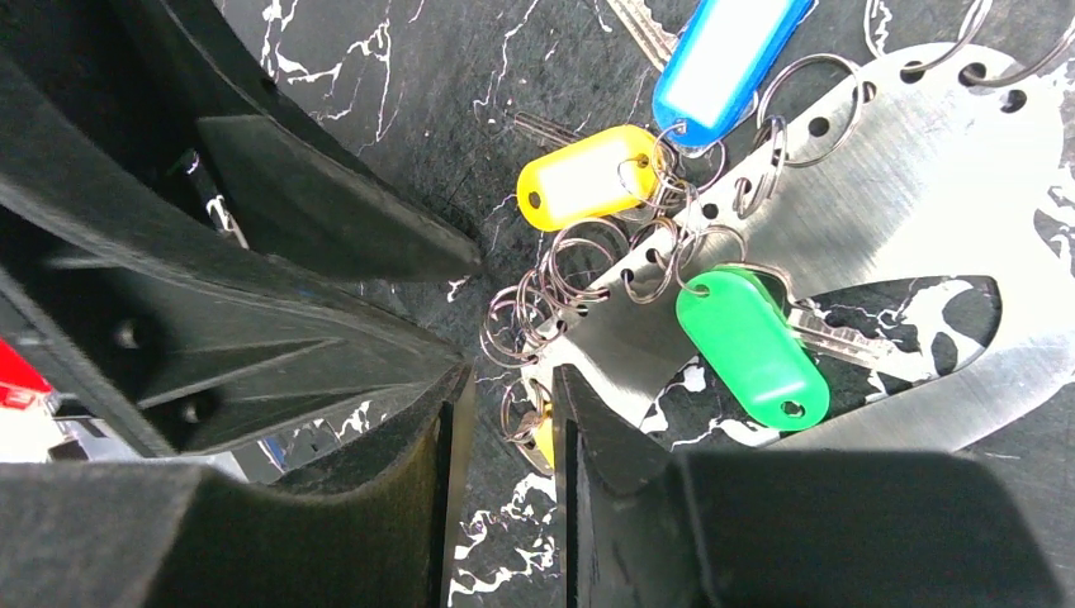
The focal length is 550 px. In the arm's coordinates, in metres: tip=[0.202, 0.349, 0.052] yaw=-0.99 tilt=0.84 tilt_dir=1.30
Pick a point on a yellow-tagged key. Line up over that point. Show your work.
Yellow-tagged key: pixel (587, 180)
Where the gripper would land: (578, 339)
Offset right in the picture ≈ 0.005 m
Offset up in the picture ≈ 0.051 m
Picture right, in the arm's axes = (cos(yaw), sin(yaw)) = (cos(-0.99), sin(-0.99)) = (0.549, -0.836)
Picture up, in the arm's axes = (-sin(yaw), cos(yaw)) = (0.836, 0.549)
Move = offset right × picture right + offset up × picture up = 0.005 × (0.549, -0.836) + 0.051 × (0.836, 0.549) = (0.045, 0.024) m
Target = tip + move = (0.202, 0.349) + (0.045, 0.024) = (0.247, 0.373) m
Distance to move = √(0.045² + 0.024²) = 0.051 m
Already lined up (within 0.02 m)? 0.051 ≥ 0.02, so no
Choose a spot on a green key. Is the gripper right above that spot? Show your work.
Green key: pixel (733, 323)
Where the gripper would land: (578, 339)
Offset right in the picture ≈ 0.049 m
Offset up in the picture ≈ 0.017 m
Picture right, in the arm's axes = (cos(yaw), sin(yaw)) = (cos(-0.99), sin(-0.99)) = (0.549, -0.836)
Picture up, in the arm's axes = (-sin(yaw), cos(yaw)) = (0.836, 0.549)
Move = offset right × picture right + offset up × picture up = 0.049 × (0.549, -0.836) + 0.017 × (0.836, 0.549) = (0.041, -0.032) m
Target = tip + move = (0.202, 0.349) + (0.041, -0.032) = (0.243, 0.317) m
Distance to move = √(0.041² + (-0.032)²) = 0.052 m
Lined up (within 0.02 m)? 0.052 ≥ 0.02, so no
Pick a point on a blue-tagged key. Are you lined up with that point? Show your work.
Blue-tagged key: pixel (737, 32)
Where the gripper would land: (578, 339)
Offset right in the picture ≈ 0.044 m
Offset up in the picture ≈ 0.085 m
Picture right, in the arm's axes = (cos(yaw), sin(yaw)) = (cos(-0.99), sin(-0.99)) = (0.549, -0.836)
Picture up, in the arm's axes = (-sin(yaw), cos(yaw)) = (0.836, 0.549)
Move = offset right × picture right + offset up × picture up = 0.044 × (0.549, -0.836) + 0.085 × (0.836, 0.549) = (0.095, 0.010) m
Target = tip + move = (0.202, 0.349) + (0.095, 0.010) = (0.297, 0.359) m
Distance to move = √(0.095² + 0.010²) = 0.096 m
Lined up (within 0.02 m)? 0.096 ≥ 0.02, so no
